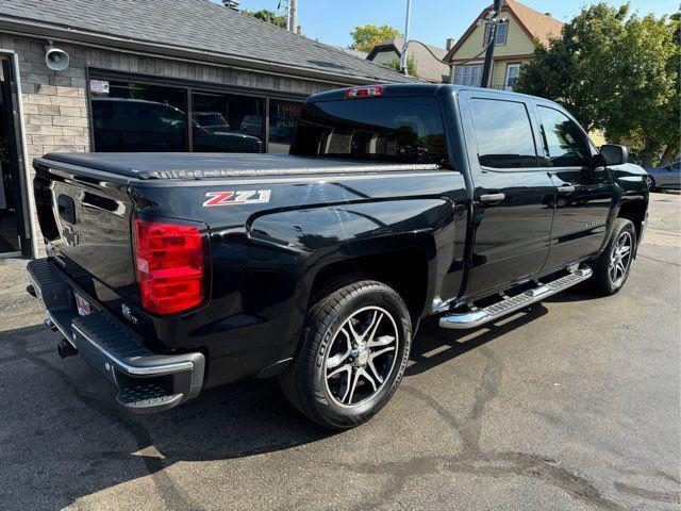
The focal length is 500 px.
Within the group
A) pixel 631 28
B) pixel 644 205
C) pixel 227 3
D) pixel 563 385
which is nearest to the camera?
pixel 563 385

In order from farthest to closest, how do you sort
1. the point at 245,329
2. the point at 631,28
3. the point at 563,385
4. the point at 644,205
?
1. the point at 631,28
2. the point at 644,205
3. the point at 563,385
4. the point at 245,329

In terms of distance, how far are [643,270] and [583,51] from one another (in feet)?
63.0

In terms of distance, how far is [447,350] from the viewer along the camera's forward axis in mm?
4188

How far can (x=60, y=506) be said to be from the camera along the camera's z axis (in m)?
2.33

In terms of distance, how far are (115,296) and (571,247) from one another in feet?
12.9

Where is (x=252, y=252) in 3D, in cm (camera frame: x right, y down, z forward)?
(-41, -1, 233)

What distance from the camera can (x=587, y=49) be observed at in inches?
894

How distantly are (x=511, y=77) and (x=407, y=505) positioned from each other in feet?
126

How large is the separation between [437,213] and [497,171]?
78 centimetres

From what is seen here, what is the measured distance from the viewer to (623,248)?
578 centimetres

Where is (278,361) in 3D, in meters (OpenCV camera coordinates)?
(-0.32, 0.54, 2.59)

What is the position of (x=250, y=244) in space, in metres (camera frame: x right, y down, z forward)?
(-0.41, -0.05, 2.31)

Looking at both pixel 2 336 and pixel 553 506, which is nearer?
pixel 553 506

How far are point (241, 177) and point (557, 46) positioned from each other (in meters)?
25.0

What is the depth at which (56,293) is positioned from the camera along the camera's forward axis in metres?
3.06

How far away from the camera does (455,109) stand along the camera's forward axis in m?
3.44

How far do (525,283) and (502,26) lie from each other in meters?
36.8

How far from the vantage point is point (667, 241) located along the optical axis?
32.9 ft

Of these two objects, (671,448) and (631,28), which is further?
(631,28)

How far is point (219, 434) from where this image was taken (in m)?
2.94

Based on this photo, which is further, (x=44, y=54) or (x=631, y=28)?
(x=631, y=28)

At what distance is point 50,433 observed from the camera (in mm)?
2875
